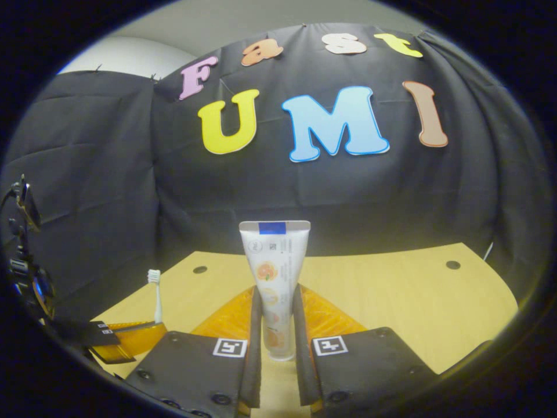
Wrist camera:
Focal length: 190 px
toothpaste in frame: Yes
